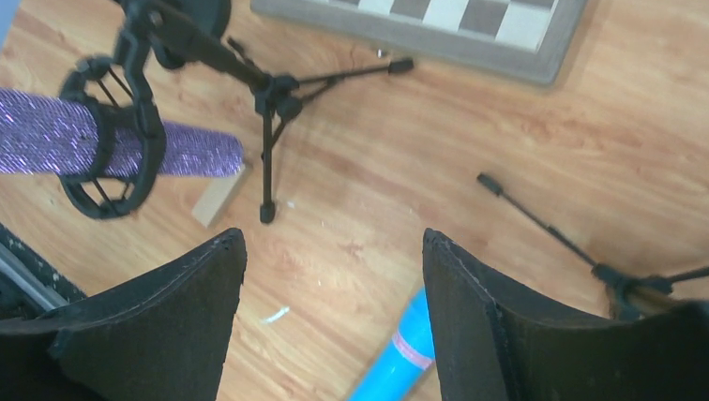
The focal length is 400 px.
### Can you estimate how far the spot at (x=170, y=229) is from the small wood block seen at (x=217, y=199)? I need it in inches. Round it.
From the small wood block seen at (x=217, y=199) to the spot at (x=170, y=229) it is 3 inches.

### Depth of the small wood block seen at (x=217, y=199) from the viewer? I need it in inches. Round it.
Looking through the camera, the small wood block seen at (x=217, y=199) is about 16 inches away.

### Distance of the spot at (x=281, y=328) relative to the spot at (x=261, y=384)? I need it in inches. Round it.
The actual distance between the spot at (x=261, y=384) and the spot at (x=281, y=328) is close to 2 inches.

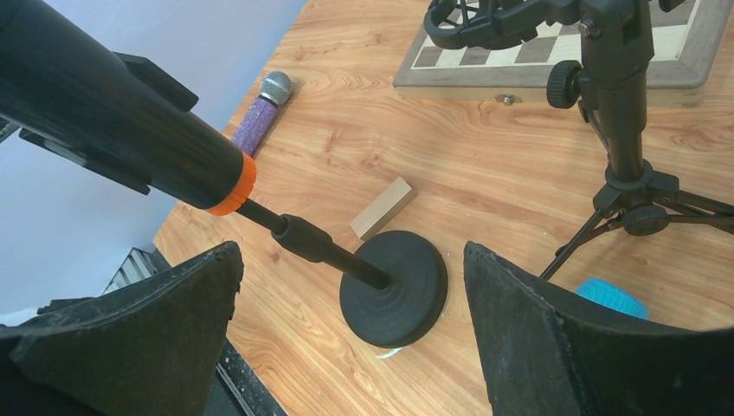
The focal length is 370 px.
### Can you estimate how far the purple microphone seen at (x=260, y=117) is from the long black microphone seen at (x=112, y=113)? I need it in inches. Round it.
From the long black microphone seen at (x=112, y=113) to the purple microphone seen at (x=260, y=117) it is 20 inches.

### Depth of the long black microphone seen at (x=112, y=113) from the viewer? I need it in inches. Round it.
Looking through the camera, the long black microphone seen at (x=112, y=113) is about 5 inches away.

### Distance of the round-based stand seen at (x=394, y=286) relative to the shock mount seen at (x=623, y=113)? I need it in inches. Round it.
The actual distance between the shock mount seen at (x=623, y=113) and the round-based stand seen at (x=394, y=286) is close to 9 inches.

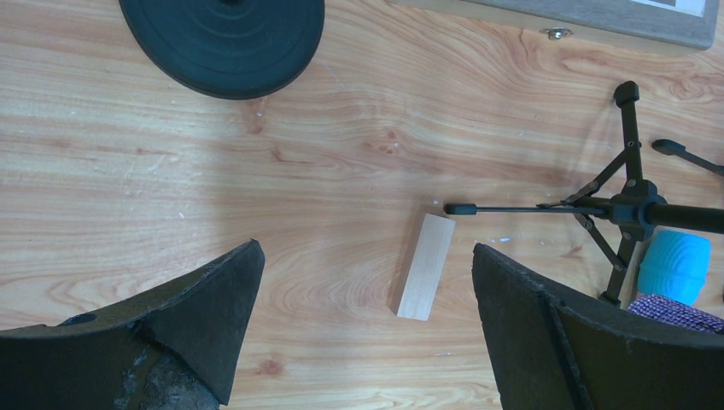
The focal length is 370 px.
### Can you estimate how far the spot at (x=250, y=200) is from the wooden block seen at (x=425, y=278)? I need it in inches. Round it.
From the wooden block seen at (x=425, y=278) to the spot at (x=250, y=200) it is 5 inches.

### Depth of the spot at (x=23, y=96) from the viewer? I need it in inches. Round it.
Looking through the camera, the spot at (x=23, y=96) is about 7 inches away.

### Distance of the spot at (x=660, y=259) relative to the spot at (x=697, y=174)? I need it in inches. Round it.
The actual distance between the spot at (x=697, y=174) and the spot at (x=660, y=259) is close to 4 inches.

